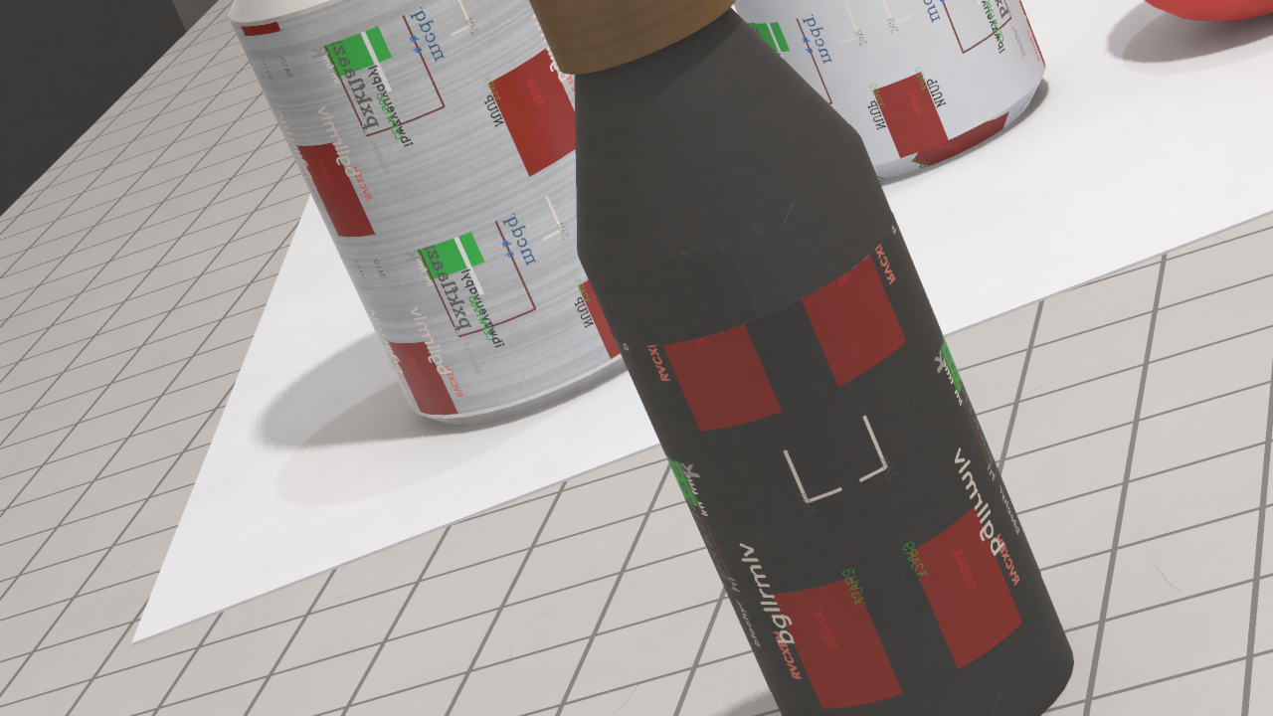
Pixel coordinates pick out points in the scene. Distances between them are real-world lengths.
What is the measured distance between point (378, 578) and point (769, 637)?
19.8 cm

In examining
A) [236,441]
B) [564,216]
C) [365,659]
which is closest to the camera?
[365,659]

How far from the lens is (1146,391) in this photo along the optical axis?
65.4cm

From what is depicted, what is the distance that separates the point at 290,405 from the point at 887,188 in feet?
0.529

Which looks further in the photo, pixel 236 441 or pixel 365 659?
pixel 236 441

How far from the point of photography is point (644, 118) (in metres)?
0.519

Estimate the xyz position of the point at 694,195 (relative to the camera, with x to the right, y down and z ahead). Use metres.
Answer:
(0.009, -0.024, 0.517)

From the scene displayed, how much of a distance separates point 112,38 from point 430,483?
0.941 m

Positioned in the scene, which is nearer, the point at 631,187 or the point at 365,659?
the point at 631,187

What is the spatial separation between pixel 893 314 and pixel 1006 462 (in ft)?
0.415

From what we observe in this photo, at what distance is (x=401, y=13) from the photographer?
754mm

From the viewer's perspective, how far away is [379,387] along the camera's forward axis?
0.854 m

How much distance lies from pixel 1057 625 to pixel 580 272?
24.2 cm

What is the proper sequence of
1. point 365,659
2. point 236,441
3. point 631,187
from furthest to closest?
point 236,441 > point 365,659 > point 631,187

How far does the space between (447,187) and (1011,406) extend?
0.155 metres

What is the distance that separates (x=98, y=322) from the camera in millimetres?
1031

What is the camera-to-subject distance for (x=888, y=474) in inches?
20.87

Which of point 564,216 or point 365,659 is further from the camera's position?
point 564,216

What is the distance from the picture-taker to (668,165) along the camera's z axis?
1.699 feet

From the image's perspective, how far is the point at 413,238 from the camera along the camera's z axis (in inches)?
30.43

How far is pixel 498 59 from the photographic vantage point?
2.502 feet

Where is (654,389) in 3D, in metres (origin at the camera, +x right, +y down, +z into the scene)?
(0.003, 0.005, 0.535)

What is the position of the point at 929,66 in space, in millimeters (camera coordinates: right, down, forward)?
(70, -70, 823)
